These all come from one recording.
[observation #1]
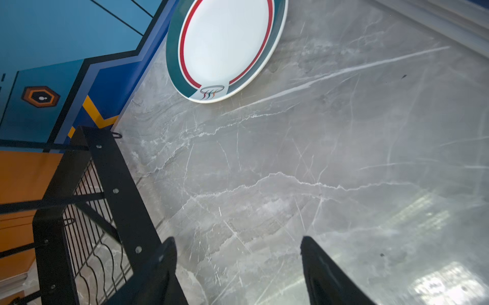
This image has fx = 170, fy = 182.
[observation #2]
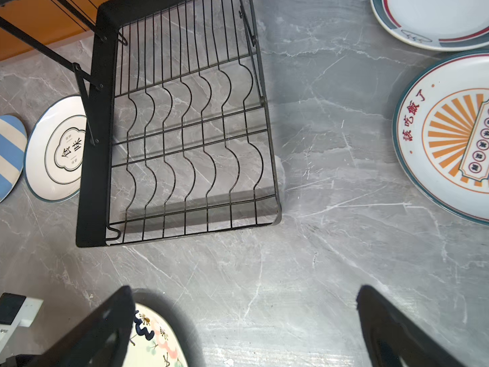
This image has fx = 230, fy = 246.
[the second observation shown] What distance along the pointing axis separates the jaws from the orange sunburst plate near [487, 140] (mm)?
201 mm.
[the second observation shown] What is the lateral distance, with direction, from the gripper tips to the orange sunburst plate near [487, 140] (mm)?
294 mm right.
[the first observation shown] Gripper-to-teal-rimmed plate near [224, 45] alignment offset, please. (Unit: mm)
24 mm left / 104 mm up.
